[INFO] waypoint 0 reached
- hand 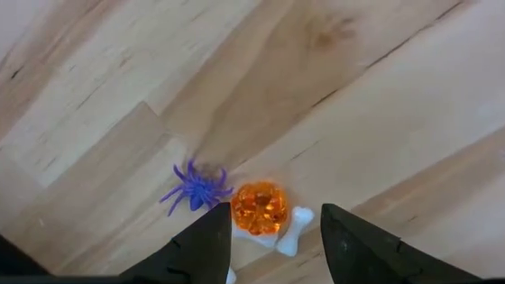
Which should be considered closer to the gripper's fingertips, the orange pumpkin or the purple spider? The orange pumpkin
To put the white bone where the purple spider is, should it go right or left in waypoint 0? Left
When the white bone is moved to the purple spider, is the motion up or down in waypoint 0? Up
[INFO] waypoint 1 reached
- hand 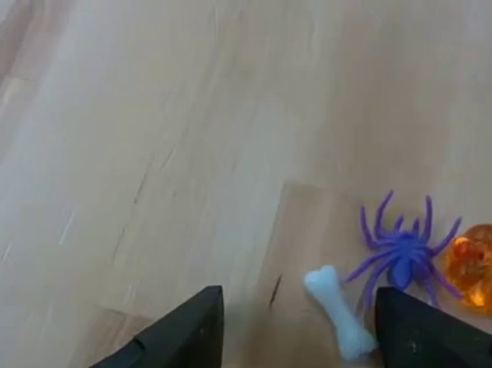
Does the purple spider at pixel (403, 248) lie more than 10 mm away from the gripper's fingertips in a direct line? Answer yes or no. Yes
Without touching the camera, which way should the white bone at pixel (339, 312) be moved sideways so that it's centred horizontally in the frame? Left
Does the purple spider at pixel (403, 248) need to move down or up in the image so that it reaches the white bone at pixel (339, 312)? Down
